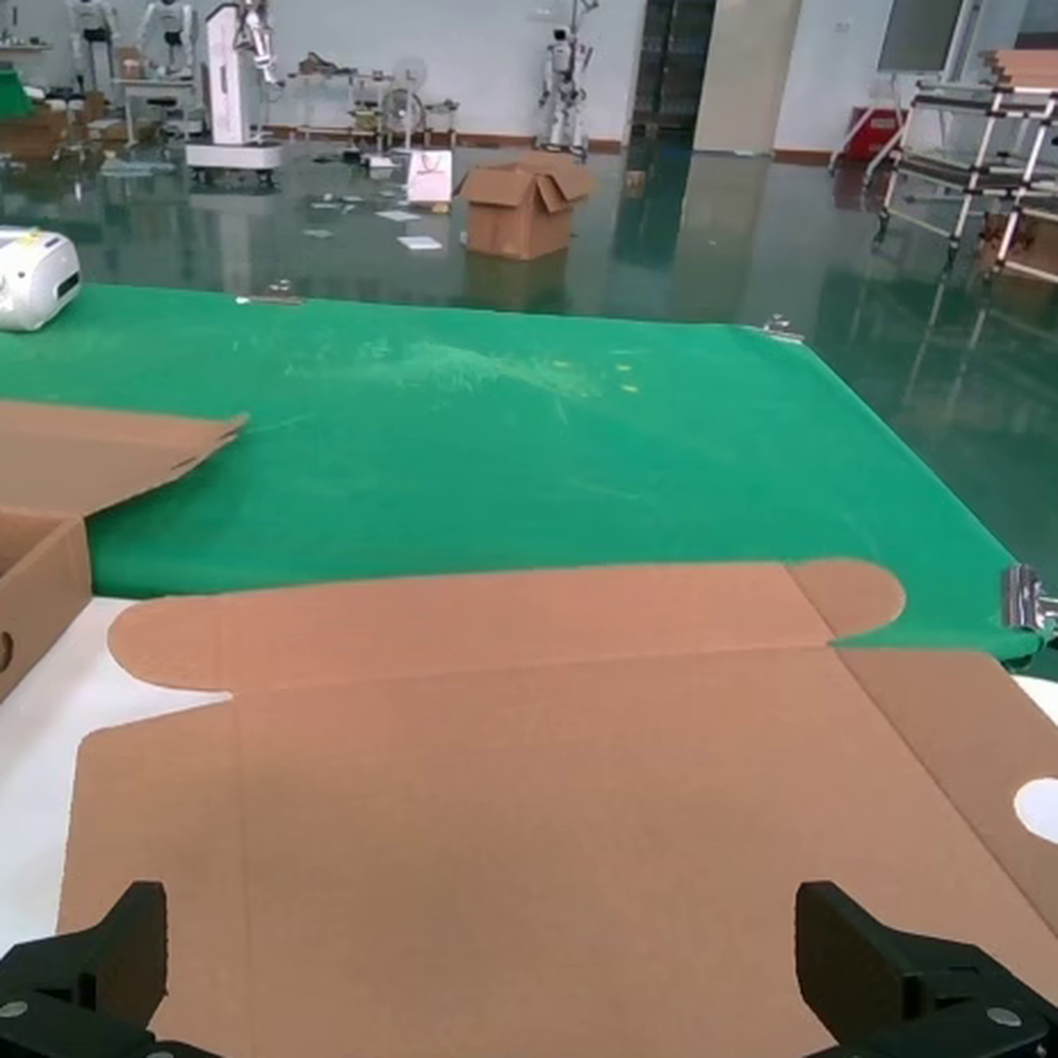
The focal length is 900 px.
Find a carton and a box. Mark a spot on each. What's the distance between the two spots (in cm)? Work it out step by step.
Carton: at (493, 822), depth ≈ 34.5 cm
Box: at (523, 199), depth ≈ 357.4 cm
Offset in the image plane ≈ 154.1 cm
Depth offset = 357.4 − 34.5 = 322.9 cm
Straight-line distance = √(offset in the image plane² + depth offset²) = √(154.1² + 322.9²) = 357.8 cm
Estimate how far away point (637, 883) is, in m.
0.320
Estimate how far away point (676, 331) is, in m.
0.920
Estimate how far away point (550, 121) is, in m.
5.874
